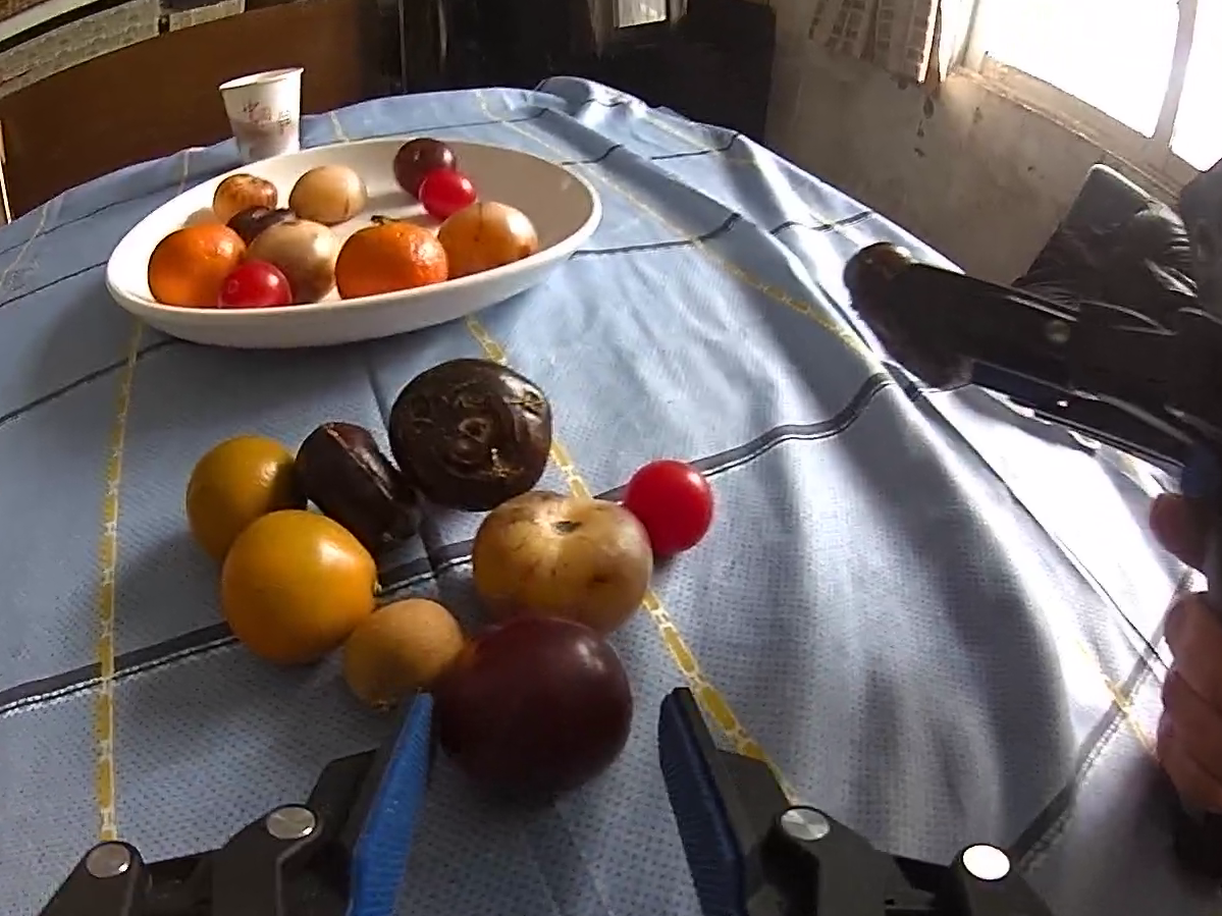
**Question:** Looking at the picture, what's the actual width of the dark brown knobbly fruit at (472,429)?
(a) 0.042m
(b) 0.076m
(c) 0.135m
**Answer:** (a) 0.042m

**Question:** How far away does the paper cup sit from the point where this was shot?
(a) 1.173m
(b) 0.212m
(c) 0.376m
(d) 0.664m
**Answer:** (c) 0.376m

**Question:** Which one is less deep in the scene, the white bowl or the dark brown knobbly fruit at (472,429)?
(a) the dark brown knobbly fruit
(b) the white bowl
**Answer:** (a) the dark brown knobbly fruit

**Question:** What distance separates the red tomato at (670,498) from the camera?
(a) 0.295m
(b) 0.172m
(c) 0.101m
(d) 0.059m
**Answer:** (b) 0.172m

